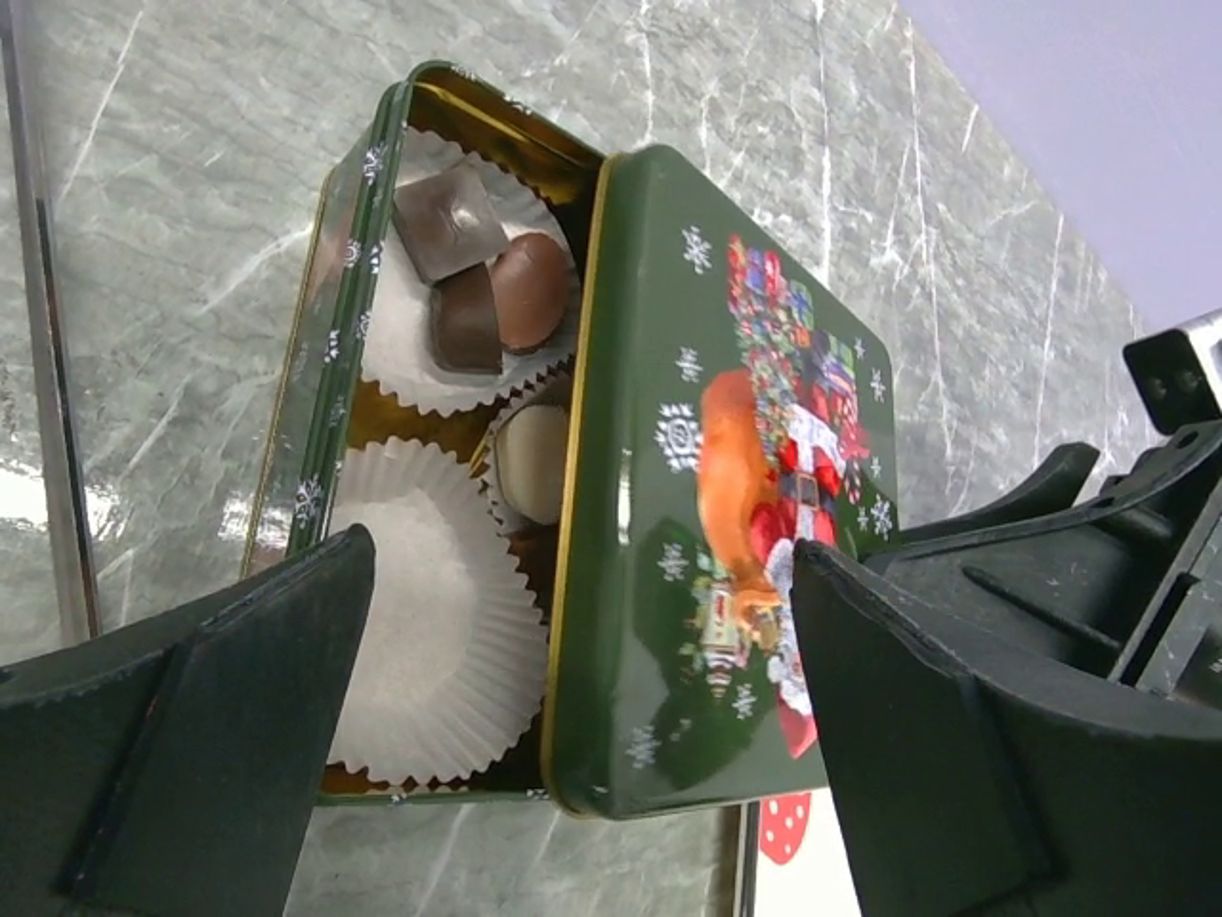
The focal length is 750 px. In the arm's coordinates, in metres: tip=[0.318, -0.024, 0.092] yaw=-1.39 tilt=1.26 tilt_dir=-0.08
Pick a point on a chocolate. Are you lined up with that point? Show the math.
Chocolate: at (447, 224)
Going straight down, the gripper lands at: (426, 581)
Offset right in the image ~ -0.012 m, after correcting for the viewing angle (in raw pixels, the point is right of the landing spot)
Offset up in the image ~ 0.096 m
Image right, in the arm's axes = (cos(yaw), sin(yaw)) = (cos(-1.39), sin(-1.39)) = (0.180, -0.984)
Image up, in the arm's axes = (-sin(yaw), cos(yaw)) = (0.984, 0.180)
Move = offset right * image right + offset up * image up = -0.012 * (0.180, -0.984) + 0.096 * (0.984, 0.180) = (0.092, 0.029) m
Goal = tip + move = (0.318, -0.024) + (0.092, 0.029) = (0.410, 0.005) m
Distance to move = sqrt(0.092**2 + 0.029**2) = 0.096 m
Lined up (within 0.02 m)? 0.096 >= 0.02, so no
